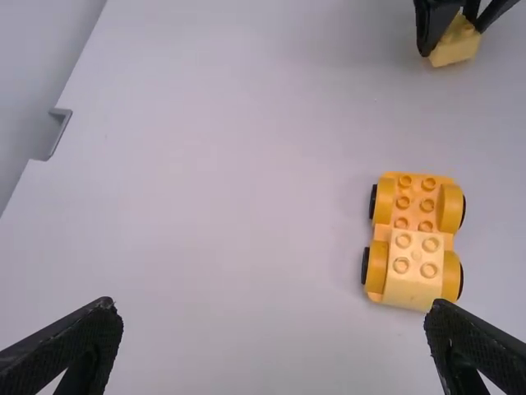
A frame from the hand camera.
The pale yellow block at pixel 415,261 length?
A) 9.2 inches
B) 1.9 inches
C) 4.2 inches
B
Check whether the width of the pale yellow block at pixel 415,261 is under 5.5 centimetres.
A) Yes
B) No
A
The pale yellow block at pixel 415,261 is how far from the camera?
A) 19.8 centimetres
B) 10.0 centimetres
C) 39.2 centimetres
A
